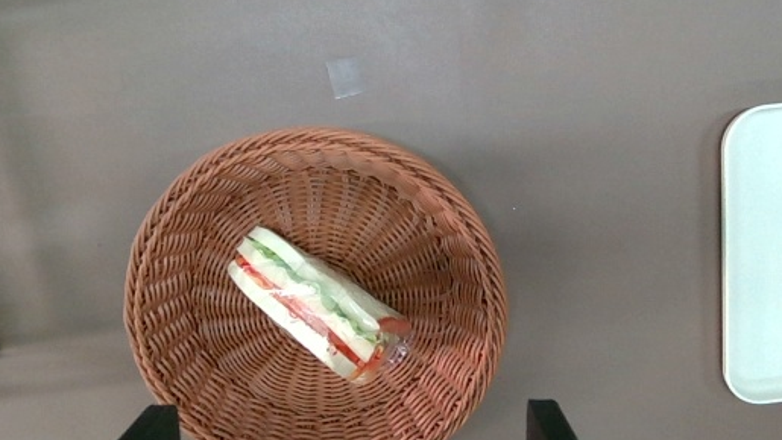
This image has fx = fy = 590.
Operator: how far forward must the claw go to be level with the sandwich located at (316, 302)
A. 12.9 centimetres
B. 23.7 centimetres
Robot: B
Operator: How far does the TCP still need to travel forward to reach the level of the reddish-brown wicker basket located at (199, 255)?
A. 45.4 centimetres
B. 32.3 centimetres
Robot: B
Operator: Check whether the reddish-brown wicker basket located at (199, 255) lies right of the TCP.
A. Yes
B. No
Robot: B
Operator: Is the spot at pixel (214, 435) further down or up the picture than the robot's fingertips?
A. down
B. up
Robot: A
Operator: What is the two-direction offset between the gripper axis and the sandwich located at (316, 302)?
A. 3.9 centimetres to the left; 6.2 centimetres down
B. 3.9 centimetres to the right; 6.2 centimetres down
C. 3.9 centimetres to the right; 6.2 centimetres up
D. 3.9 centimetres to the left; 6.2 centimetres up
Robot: A
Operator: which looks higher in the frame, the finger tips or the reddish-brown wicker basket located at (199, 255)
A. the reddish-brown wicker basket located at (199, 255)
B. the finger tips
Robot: A
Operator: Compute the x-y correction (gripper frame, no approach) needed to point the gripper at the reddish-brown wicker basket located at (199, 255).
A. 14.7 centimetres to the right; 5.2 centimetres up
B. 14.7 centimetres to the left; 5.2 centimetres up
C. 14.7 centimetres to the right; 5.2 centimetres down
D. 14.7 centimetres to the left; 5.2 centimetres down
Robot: D
